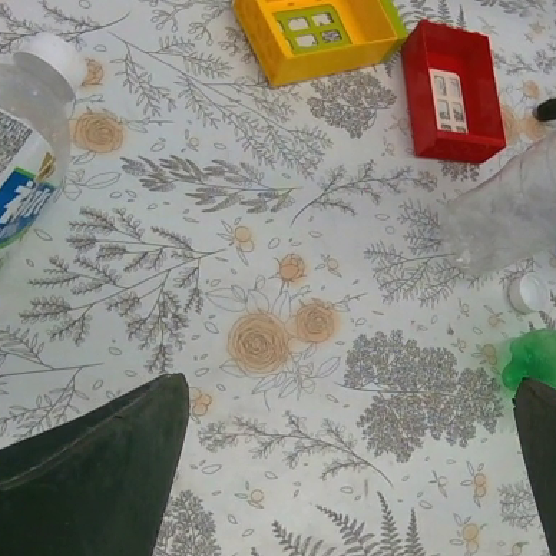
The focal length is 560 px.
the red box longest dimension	0.11 metres
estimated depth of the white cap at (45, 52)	0.29 metres
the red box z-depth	0.45 metres
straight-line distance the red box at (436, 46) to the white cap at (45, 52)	0.29 metres
